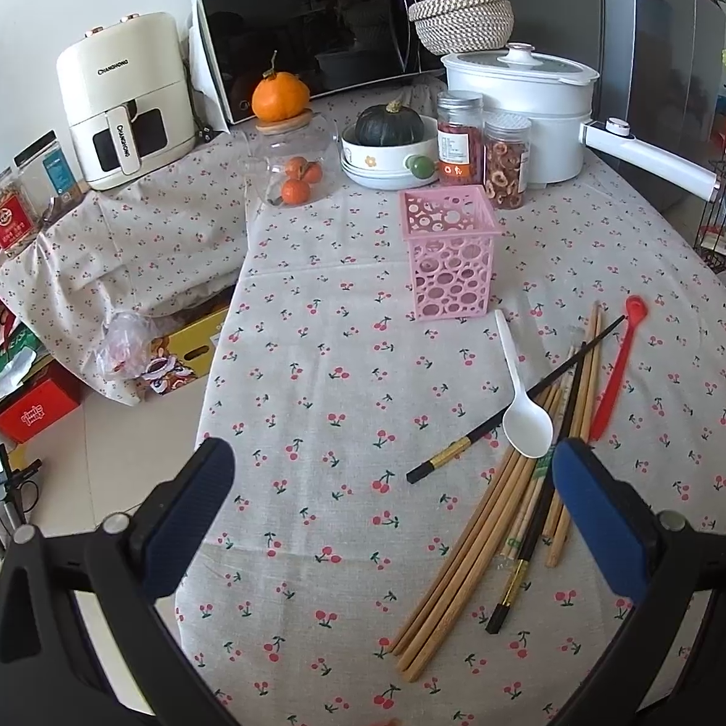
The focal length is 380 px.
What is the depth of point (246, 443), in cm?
28.1
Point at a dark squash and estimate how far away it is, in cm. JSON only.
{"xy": [383, 125], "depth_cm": 46.8}
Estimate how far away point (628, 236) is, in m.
0.413
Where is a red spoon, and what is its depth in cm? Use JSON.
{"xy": [636, 309], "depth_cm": 32.5}
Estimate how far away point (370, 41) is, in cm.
53.0
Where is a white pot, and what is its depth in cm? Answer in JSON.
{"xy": [544, 89], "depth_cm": 37.0}
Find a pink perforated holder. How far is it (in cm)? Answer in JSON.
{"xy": [462, 220], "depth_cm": 33.9}
